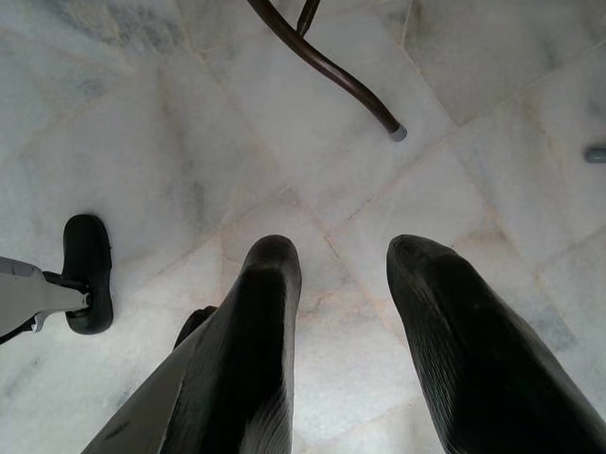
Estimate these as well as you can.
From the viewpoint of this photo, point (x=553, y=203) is 66 cm away.
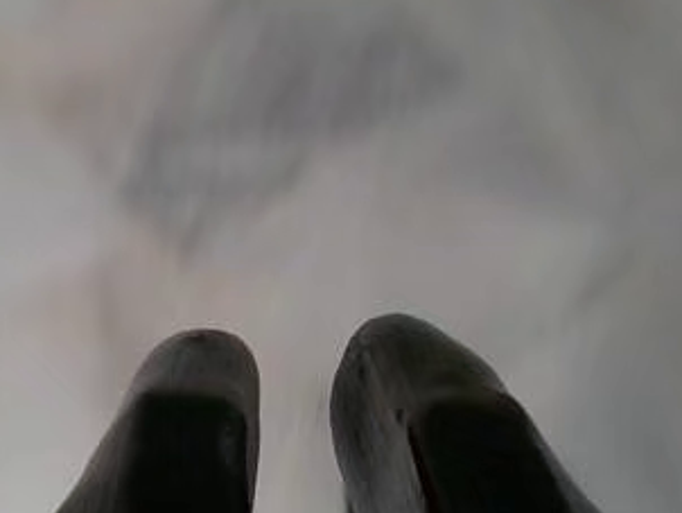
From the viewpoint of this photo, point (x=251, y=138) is 68 cm away.
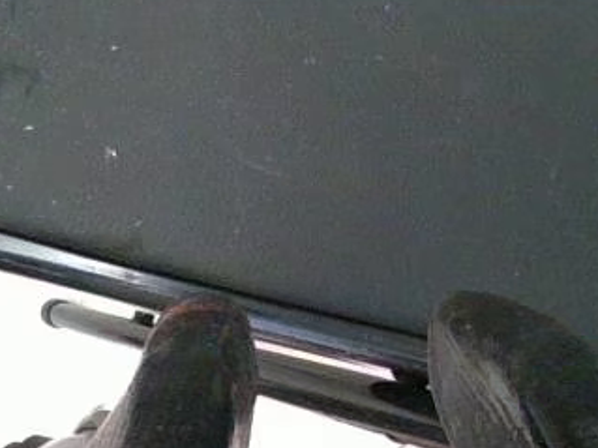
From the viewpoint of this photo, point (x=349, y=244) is 25 cm away.
